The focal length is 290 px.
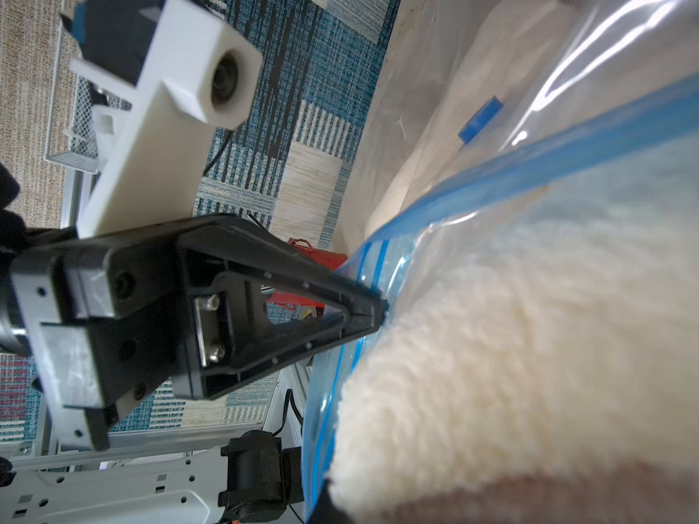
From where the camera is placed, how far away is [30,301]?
0.307ft

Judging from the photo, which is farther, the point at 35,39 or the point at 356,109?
the point at 356,109

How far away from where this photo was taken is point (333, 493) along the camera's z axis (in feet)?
0.21

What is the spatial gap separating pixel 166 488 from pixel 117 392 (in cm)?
31.8

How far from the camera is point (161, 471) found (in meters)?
0.34

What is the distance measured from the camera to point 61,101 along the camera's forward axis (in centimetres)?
44.4

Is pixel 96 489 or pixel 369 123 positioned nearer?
pixel 96 489

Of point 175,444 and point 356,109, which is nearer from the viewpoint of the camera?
point 356,109

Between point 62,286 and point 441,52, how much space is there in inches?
16.70

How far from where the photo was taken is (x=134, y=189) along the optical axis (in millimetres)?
111

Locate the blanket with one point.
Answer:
[517, 363]

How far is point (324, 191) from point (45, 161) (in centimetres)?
43.4

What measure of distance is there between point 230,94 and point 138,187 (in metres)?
0.05

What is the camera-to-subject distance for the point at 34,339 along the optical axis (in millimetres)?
97

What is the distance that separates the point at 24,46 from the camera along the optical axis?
0.41m

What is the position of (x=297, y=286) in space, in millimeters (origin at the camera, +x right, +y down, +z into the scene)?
(-22, 10, 126)

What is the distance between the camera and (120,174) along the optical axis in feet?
0.34

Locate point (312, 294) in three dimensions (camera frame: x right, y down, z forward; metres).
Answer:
(-0.015, 0.013, 0.127)
